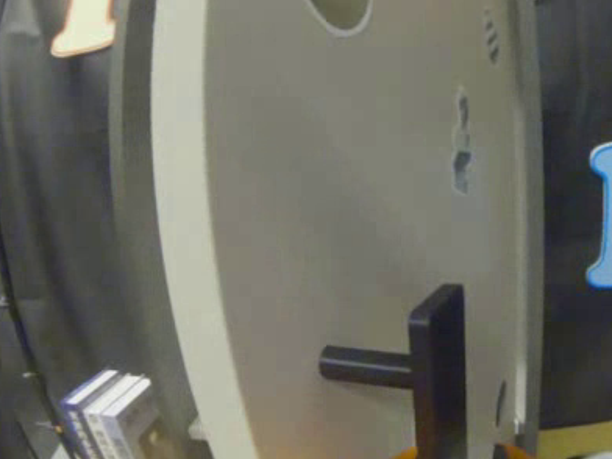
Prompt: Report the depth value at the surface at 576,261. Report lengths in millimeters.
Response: 837 millimeters

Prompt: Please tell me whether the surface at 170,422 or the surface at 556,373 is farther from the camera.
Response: The surface at 556,373

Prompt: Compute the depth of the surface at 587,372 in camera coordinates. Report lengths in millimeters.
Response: 873 millimeters

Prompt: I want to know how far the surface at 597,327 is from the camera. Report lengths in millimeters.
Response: 849 millimeters

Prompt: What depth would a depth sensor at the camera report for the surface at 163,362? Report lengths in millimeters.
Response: 508 millimeters

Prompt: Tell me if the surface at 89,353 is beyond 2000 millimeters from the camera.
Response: No

